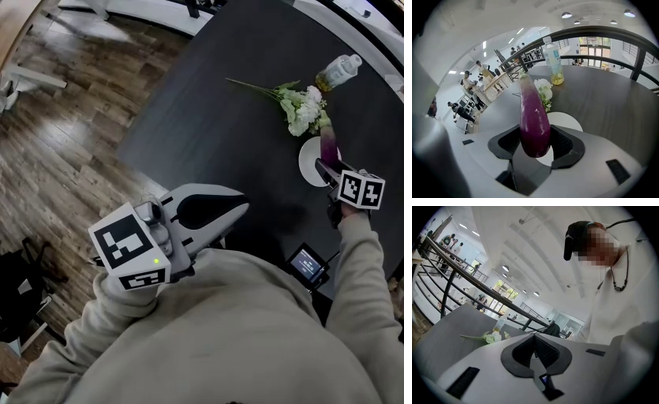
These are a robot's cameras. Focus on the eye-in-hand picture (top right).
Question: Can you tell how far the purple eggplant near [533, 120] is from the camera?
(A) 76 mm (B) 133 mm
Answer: A

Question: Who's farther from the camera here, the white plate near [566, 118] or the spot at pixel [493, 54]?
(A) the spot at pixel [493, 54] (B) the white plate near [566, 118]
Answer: A

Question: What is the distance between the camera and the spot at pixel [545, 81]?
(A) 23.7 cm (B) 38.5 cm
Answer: A

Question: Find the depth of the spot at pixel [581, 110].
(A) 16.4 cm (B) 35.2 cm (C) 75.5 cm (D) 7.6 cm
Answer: A

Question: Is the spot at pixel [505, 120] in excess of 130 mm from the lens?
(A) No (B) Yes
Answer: B

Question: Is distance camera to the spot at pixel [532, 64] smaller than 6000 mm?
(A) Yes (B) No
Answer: A

